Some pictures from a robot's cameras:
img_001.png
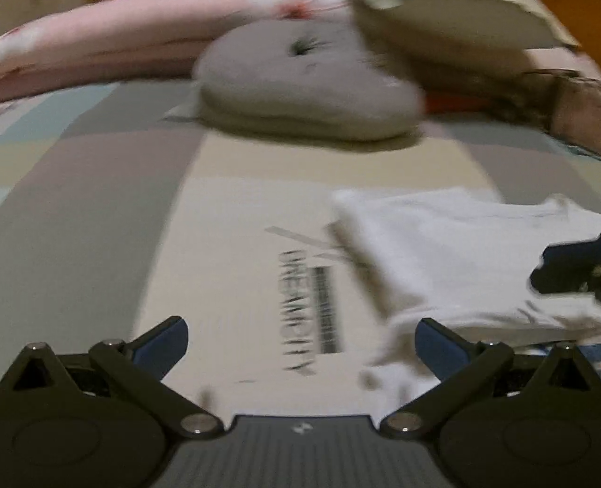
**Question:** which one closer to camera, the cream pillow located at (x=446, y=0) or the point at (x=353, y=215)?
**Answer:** The point at (x=353, y=215).

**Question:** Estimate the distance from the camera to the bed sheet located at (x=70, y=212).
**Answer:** Approximately 290 mm.

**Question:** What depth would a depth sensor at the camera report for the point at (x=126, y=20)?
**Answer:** Approximately 509 mm.

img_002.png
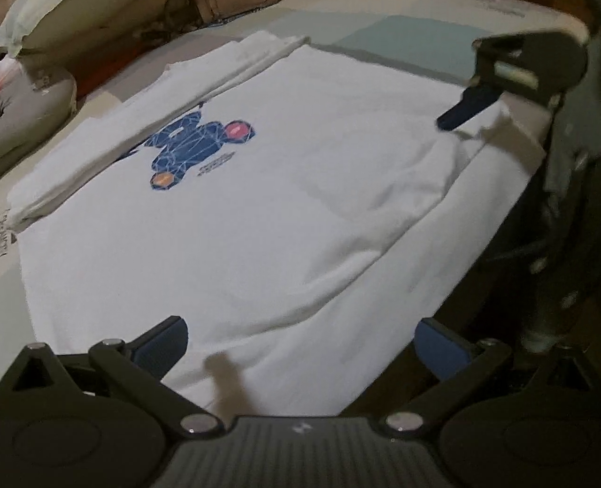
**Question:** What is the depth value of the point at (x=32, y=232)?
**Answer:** Approximately 284 mm.

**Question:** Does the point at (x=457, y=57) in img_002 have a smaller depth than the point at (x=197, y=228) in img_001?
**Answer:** No.

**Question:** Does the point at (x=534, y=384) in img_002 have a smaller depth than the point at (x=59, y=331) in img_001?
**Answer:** Yes.

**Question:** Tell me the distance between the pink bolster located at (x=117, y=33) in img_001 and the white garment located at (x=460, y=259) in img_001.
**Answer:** Approximately 694 mm.

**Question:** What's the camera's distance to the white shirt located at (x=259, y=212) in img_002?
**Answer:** Approximately 228 mm.

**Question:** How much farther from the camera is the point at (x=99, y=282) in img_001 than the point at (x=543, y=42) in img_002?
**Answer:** 86 mm.

